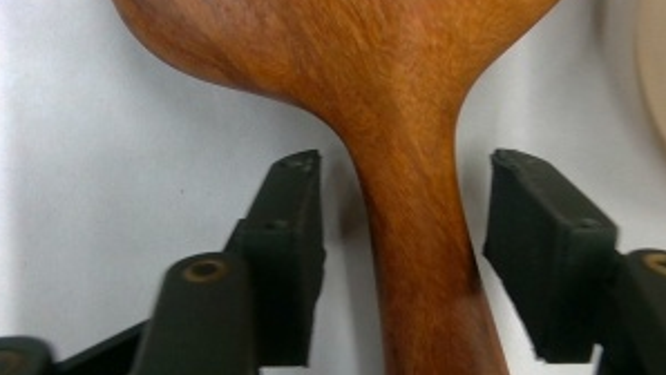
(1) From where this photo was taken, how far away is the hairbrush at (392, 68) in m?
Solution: about 0.077 m
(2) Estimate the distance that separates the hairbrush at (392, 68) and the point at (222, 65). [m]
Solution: about 0.026 m
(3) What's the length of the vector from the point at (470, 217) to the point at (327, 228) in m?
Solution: about 0.033 m
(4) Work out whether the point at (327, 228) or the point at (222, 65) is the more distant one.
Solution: the point at (327, 228)
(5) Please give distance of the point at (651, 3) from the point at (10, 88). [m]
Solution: about 0.138 m
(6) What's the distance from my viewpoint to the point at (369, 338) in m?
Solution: about 0.116 m
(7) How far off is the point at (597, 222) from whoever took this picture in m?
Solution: about 0.068 m
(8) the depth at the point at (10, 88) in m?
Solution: about 0.110 m
